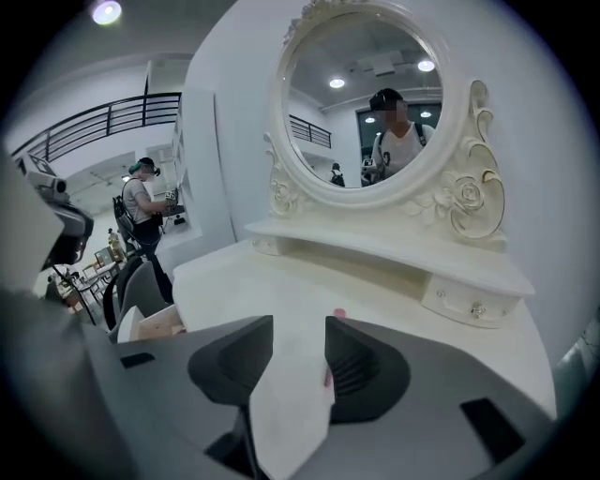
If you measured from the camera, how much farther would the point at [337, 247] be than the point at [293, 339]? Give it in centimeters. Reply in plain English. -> Subtracting the depth of the point at [293, 339] from that of the point at [337, 247] gives 21.7cm.
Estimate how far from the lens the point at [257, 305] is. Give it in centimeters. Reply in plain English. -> Seen from the camera, the point at [257, 305] lies at a depth of 25.8cm.
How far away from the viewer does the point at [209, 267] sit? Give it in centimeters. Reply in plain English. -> The distance from the camera to the point at [209, 267] is 42.9cm.
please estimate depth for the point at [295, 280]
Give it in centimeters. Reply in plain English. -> The distance from the camera to the point at [295, 280] is 32.3cm.
